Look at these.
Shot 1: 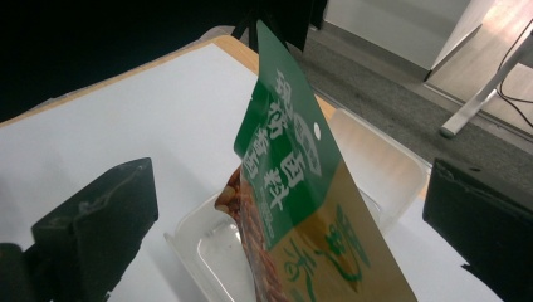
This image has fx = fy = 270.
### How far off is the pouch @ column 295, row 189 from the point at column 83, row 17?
About 120.7 centimeters

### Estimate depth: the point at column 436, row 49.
About 145.9 centimeters

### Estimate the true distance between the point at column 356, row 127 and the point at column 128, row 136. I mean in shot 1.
About 31.9 centimeters

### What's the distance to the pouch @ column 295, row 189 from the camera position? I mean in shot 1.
About 17.1 centimeters

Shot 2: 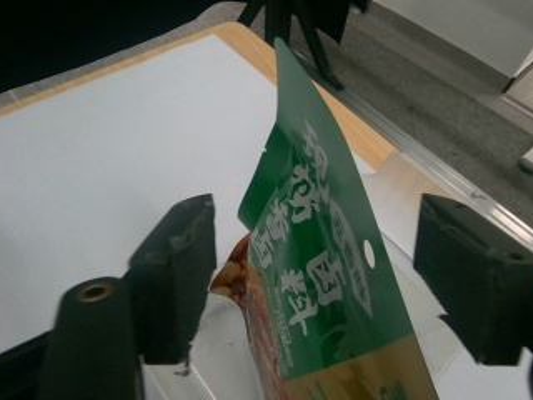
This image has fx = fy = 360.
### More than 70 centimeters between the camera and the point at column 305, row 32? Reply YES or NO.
YES

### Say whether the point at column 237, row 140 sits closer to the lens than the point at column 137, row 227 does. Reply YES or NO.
NO

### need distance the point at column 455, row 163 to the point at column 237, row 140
About 111.9 centimeters

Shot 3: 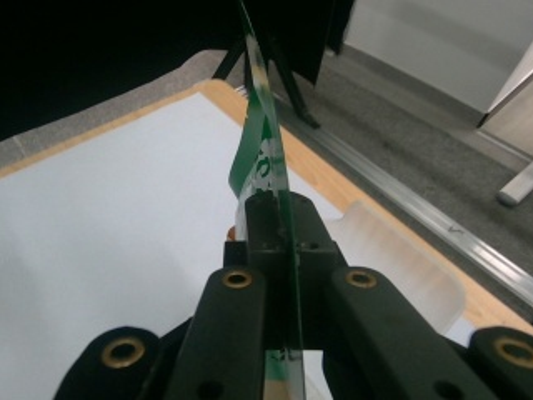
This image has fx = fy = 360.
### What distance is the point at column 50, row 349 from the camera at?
About 32.9 centimeters

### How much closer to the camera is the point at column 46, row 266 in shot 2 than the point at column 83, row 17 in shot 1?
68.2 centimeters

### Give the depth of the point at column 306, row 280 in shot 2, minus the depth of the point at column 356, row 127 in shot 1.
-17.1 centimeters

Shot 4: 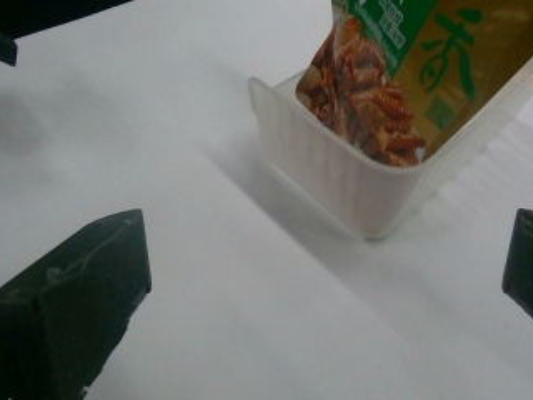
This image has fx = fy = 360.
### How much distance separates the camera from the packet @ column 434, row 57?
About 17.9 centimeters

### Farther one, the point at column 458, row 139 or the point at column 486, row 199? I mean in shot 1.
The point at column 458, row 139

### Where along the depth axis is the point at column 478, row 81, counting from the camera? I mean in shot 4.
About 16.0 centimeters

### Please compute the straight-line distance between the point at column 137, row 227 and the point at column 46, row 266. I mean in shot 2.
About 8.1 centimeters

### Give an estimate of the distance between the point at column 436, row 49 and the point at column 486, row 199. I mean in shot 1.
About 173.2 centimeters

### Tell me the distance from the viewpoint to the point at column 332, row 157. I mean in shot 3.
About 146.4 centimeters

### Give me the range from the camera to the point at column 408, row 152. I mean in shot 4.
About 21.2 centimeters

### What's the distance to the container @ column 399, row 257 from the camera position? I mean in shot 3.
About 34.4 centimeters

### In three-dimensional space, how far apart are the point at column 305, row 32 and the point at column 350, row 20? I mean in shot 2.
About 45.8 centimeters

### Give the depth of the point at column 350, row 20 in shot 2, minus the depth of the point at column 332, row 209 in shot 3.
125.7 centimeters

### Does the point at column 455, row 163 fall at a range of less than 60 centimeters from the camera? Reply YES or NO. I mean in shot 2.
NO

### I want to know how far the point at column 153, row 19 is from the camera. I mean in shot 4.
About 45.9 centimeters

